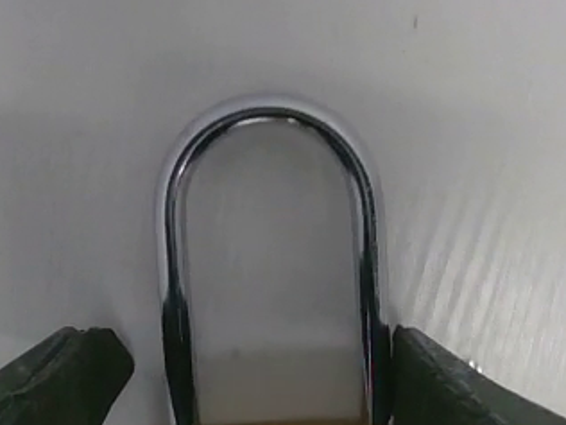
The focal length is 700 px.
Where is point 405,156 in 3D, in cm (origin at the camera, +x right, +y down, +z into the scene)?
(2.5, -1.1, 14.6)

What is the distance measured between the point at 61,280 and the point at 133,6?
0.06 metres

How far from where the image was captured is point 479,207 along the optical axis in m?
0.15

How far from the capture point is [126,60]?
0.14 metres

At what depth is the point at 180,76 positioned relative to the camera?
0.466 ft

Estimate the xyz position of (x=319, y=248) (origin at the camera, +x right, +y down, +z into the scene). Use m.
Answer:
(0.007, 0.008, 0.147)

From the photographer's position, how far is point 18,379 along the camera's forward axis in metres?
0.10

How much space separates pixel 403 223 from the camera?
0.15 m

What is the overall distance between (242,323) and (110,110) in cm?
5.2

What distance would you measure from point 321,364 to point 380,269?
0.02 meters

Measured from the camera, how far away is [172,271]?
14.4 centimetres

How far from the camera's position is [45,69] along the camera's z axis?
141 mm

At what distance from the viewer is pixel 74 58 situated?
141 mm

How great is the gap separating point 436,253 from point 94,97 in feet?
0.25

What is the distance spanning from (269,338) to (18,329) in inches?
2.11

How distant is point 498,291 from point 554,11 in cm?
5.7

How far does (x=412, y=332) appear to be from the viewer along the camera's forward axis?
0.456ft

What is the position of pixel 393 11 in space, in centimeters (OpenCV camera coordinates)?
(2.2, -4.0, 14.3)
